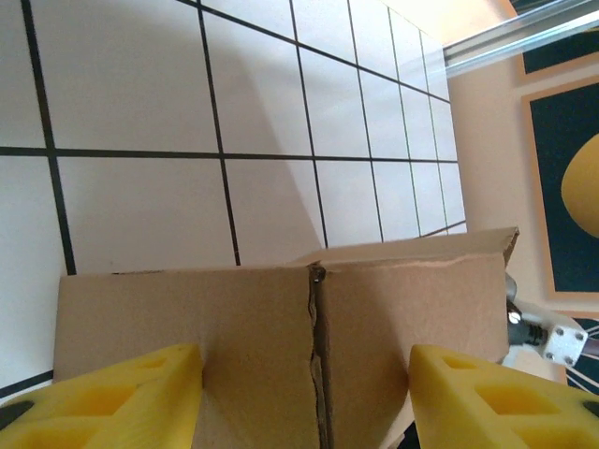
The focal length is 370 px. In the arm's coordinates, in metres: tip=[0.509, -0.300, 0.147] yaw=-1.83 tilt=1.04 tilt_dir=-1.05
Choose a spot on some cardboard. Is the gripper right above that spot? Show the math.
Cardboard: at (306, 340)
Where the gripper would land: (303, 361)
Offset right in the image ≈ -0.016 m
Offset up in the image ≈ 0.007 m
Image right, in the arm's axes = (cos(yaw), sin(yaw)) = (cos(-1.83), sin(-1.83)) = (-0.256, -0.967)
Image up, in the arm's axes = (-sin(yaw), cos(yaw)) = (0.967, -0.256)
Move = offset right * image right + offset up * image up = -0.016 * (-0.256, -0.967) + 0.007 * (0.967, -0.256) = (0.011, 0.014) m
Target = tip + move = (0.509, -0.300) + (0.011, 0.014) = (0.520, -0.286) m
Distance to move = sqrt(0.011^2 + 0.014^2) = 0.018 m
Lined up (within 0.02 m)? 0.018 < 0.02, so yes
